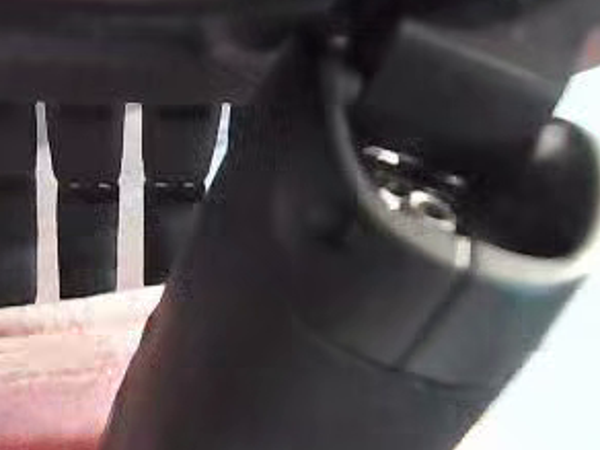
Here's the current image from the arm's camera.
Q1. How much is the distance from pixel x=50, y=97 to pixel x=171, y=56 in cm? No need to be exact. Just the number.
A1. 2

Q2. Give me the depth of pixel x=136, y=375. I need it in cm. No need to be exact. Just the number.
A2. 8

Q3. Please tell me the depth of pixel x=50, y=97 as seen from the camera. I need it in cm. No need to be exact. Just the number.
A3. 7

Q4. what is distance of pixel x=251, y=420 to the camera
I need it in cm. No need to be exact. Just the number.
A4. 6

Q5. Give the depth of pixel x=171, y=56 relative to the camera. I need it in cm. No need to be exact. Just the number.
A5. 6

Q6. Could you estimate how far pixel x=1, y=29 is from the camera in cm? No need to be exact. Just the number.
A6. 6

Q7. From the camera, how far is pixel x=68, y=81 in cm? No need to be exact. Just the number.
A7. 7

